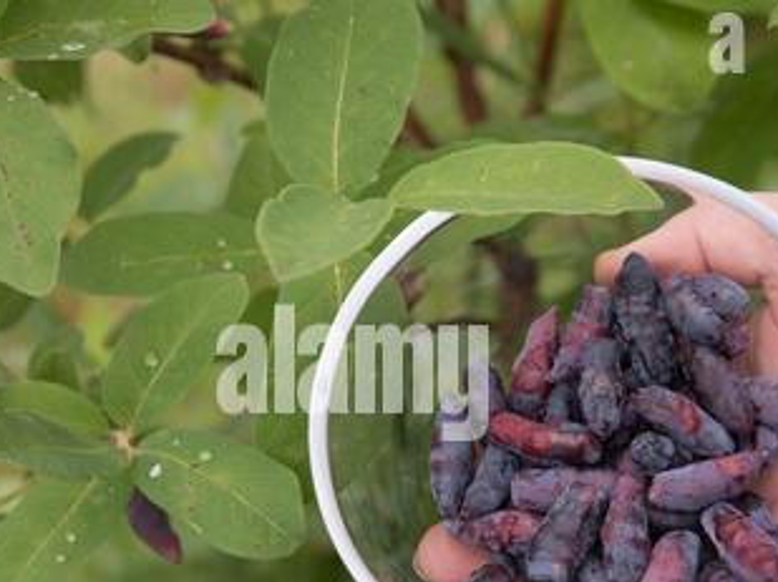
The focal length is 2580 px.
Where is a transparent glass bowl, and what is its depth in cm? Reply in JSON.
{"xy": [401, 497], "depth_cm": 61.5}
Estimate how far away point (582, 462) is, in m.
0.591
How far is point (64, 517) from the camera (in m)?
0.565
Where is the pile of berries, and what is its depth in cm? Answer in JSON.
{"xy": [623, 467], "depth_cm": 59.4}
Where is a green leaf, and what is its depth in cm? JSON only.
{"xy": [524, 182], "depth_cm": 50.8}
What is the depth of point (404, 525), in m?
0.613
